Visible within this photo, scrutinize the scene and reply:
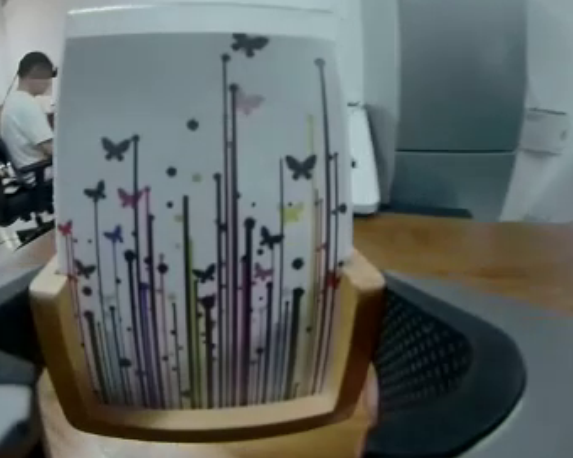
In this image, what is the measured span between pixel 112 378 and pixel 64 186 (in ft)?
0.26

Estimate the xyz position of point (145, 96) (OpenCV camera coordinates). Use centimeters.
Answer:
(-4.5, -4.2, 6.6)

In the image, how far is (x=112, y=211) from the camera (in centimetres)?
7.0

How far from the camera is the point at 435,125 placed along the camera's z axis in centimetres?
81.5

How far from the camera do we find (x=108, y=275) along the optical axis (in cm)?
7.4

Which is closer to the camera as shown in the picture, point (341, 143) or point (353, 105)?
point (341, 143)

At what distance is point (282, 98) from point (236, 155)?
0.086 ft

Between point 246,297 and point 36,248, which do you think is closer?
point 246,297

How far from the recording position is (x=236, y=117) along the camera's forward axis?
0.08 meters

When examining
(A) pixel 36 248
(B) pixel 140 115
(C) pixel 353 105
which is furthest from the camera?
(C) pixel 353 105

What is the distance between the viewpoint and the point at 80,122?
0.06 m

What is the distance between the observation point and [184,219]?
78 millimetres

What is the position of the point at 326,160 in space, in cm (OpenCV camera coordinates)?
(1.5, -2.4, 9.2)

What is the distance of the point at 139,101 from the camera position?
6.6 centimetres

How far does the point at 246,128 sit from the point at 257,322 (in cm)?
7.0

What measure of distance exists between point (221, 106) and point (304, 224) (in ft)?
0.16

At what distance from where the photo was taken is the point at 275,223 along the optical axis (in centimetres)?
8.9

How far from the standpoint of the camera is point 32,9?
1222mm

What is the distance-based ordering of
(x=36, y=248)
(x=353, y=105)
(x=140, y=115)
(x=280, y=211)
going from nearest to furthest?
(x=140, y=115), (x=280, y=211), (x=36, y=248), (x=353, y=105)

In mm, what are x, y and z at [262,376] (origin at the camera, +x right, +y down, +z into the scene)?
(-7, 61, 105)

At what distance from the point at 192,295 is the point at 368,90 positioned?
134.4 centimetres

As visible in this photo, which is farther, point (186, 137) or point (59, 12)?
point (59, 12)

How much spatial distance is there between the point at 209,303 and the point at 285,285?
0.088 ft
